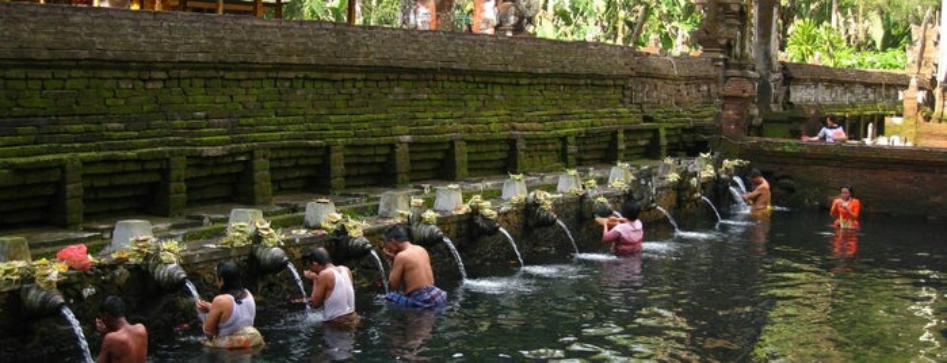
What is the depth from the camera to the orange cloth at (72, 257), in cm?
1049.2
